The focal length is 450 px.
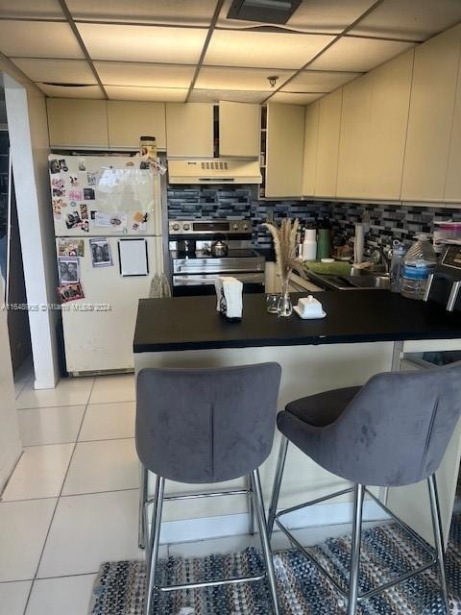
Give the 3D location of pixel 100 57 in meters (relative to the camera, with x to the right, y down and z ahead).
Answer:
(-0.73, -1.40, 2.50)

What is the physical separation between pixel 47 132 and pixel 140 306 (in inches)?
88.0

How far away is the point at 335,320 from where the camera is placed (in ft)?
5.88

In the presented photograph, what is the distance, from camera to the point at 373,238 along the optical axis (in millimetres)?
3414

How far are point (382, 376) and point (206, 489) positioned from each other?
0.99 m

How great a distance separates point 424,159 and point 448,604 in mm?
1924

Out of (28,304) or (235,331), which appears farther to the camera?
(28,304)

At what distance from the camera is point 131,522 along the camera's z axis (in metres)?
2.00

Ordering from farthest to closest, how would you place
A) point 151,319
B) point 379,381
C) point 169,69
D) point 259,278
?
point 259,278 → point 169,69 → point 151,319 → point 379,381

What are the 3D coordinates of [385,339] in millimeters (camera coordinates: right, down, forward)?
(564, 117, 1619)

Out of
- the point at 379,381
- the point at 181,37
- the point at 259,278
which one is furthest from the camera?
the point at 259,278

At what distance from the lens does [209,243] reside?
4.05m

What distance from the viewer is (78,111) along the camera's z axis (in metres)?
3.53

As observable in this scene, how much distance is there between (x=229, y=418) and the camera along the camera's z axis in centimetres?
129

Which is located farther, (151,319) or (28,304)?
(28,304)

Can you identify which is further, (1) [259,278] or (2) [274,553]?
(1) [259,278]

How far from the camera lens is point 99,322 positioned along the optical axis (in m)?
3.46

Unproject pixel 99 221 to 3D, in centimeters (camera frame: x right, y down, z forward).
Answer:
(-97, -64, 329)

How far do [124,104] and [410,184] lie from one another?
2.40 metres

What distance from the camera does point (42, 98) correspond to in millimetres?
3367

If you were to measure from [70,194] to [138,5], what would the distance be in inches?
64.8

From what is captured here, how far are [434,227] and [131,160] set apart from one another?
2118mm

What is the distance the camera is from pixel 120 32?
2135 millimetres
